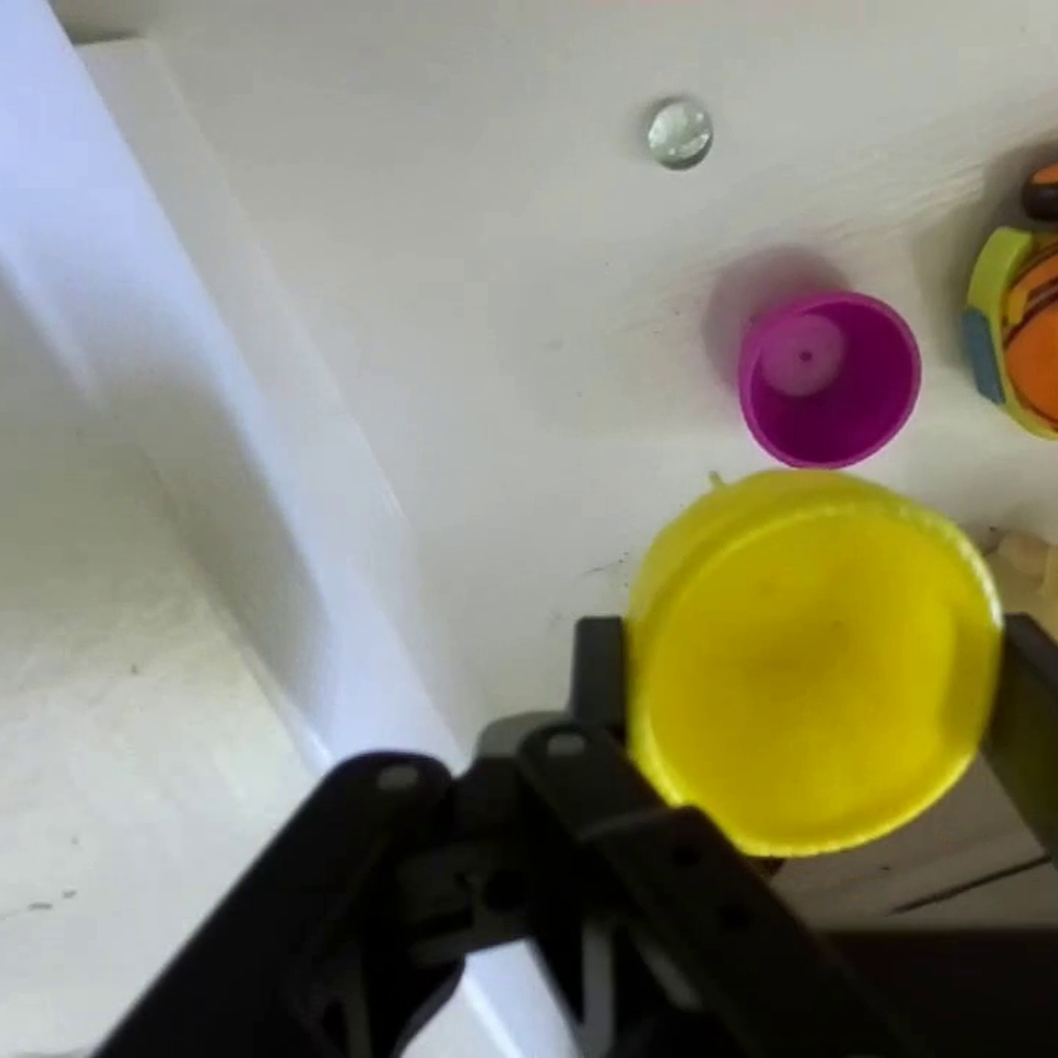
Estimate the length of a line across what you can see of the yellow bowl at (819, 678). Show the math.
Physical size ≈ 6.0 cm
Opposite edges: (815, 472), (815, 855)
Apparent size = 855 - 472 = 383 px
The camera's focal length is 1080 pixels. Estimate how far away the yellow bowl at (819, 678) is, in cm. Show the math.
Depth = focal length · physical size / apparent size = 1080 · 6.0 / 383 = 16.9 cm
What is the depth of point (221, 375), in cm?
21.1
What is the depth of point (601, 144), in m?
0.343
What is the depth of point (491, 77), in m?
0.331
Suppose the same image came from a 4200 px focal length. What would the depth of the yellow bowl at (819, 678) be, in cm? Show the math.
Depth = focal length · physical size / apparent size = 4200 · 6.0 / 383 = 65.8 cm
